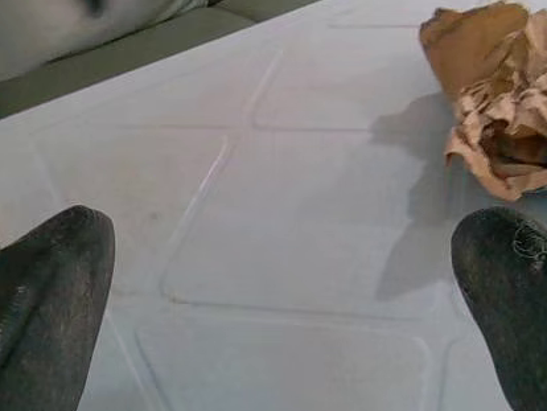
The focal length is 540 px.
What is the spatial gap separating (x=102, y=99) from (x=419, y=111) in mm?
182

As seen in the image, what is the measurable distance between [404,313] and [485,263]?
10.0cm

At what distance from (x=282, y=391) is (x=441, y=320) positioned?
0.193 feet

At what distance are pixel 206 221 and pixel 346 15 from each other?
213 millimetres

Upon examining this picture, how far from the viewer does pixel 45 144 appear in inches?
11.39

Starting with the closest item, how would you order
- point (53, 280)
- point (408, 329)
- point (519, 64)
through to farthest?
point (53, 280) → point (408, 329) → point (519, 64)

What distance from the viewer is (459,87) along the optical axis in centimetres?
25.2

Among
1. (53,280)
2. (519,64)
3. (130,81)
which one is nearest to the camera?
(53,280)

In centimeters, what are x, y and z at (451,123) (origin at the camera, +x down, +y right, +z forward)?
(-4.0, 8.6, 26.7)

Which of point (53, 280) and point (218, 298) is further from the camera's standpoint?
point (218, 298)

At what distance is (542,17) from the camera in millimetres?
254

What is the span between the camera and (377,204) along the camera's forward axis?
231mm

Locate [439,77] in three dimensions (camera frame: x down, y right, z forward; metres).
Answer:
(-0.061, 0.079, 0.261)

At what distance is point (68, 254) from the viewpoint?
76 mm

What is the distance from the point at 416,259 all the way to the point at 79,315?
0.15 m

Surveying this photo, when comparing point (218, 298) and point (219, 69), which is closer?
point (218, 298)

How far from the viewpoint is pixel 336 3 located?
0.39 metres

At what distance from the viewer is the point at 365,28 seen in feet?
1.17

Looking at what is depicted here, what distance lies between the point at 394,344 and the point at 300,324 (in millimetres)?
32

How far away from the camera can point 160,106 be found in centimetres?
30.7

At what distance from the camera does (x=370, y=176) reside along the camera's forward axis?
0.24m

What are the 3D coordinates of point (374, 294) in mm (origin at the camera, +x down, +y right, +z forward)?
(32, 36, 196)

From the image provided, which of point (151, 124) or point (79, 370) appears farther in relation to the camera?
point (151, 124)
